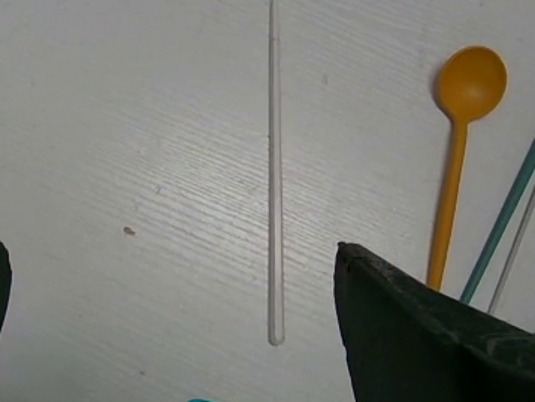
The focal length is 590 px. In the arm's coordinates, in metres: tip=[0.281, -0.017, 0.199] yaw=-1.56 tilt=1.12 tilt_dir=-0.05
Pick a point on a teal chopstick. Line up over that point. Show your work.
Teal chopstick: pixel (519, 187)
Going straight down, the gripper lands at: (148, 295)
Gap right in the picture ≈ 0.225 m
Gap up in the picture ≈ 0.065 m
Picture right, in the arm's axes = (cos(yaw), sin(yaw)) = (cos(-1.56), sin(-1.56)) = (0.011, -1.000)
Picture up, in the arm's axes = (-sin(yaw), cos(yaw)) = (1.000, 0.011)
Move = gap right × picture right + gap up × picture up = 0.225 × (0.011, -1.000) + 0.065 × (1.000, 0.011) = (0.067, -0.224) m
Goal = tip + move = (0.281, -0.017) + (0.067, -0.224) = (0.348, -0.241) m
Distance to move = √(0.067² + (-0.224)²) = 0.234 m
Lined up before the move (within 0.02 m)? 0.234 ≥ 0.02, so no
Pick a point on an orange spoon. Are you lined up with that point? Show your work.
Orange spoon: pixel (459, 145)
Going straight down, the gripper lands at: (148, 295)
Gap right in the picture ≈ 0.187 m
Gap up in the picture ≈ 0.089 m
Picture right, in the arm's axes = (cos(yaw), sin(yaw)) = (cos(-1.56), sin(-1.56)) = (0.011, -1.000)
Picture up, in the arm's axes = (-sin(yaw), cos(yaw)) = (1.000, 0.011)
Move = gap right × picture right + gap up × picture up = 0.187 × (0.011, -1.000) + 0.089 × (1.000, 0.011) = (0.091, -0.186) m
Goal = tip + move = (0.281, -0.017) + (0.091, -0.186) = (0.372, -0.203) m
Distance to move = √(0.091² + (-0.186)²) = 0.207 m
Lined up (within 0.02 m)? 0.207 ≥ 0.02, so no
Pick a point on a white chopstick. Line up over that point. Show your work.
White chopstick: pixel (274, 153)
Going straight down, the gripper lands at: (148, 295)
Gap right in the picture ≈ 0.073 m
Gap up in the picture ≈ 0.083 m
Picture right, in the arm's axes = (cos(yaw), sin(yaw)) = (cos(-1.56), sin(-1.56)) = (0.011, -1.000)
Picture up, in the arm's axes = (-sin(yaw), cos(yaw)) = (1.000, 0.011)
Move = gap right × picture right + gap up × picture up = 0.073 × (0.011, -1.000) + 0.083 × (1.000, 0.011) = (0.084, -0.072) m
Goal = tip + move = (0.281, -0.017) + (0.084, -0.072) = (0.365, -0.089) m
Distance to move = √(0.084² + (-0.072)²) = 0.111 m
Lined up before the move (within 0.02 m)? 0.111 ≥ 0.02, so no
